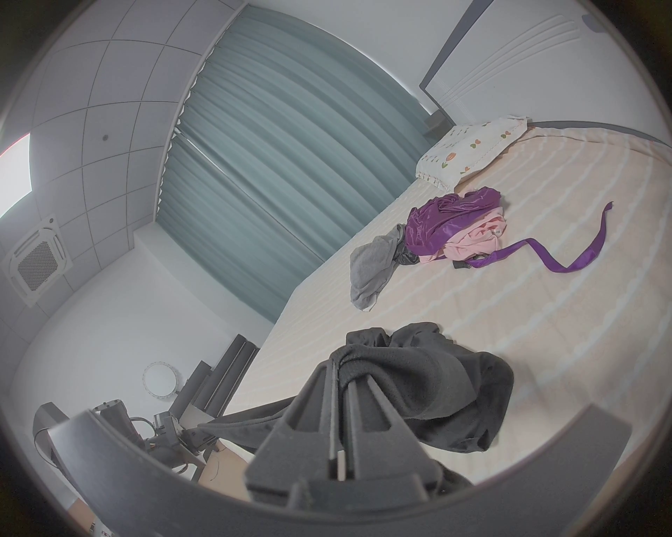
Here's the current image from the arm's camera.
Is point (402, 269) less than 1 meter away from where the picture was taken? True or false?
true
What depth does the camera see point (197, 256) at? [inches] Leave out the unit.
96.4
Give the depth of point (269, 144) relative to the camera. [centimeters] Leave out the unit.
143.7
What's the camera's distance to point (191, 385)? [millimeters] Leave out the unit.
1608
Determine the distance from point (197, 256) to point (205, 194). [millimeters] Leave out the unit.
1113
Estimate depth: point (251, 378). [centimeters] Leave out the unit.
92.9
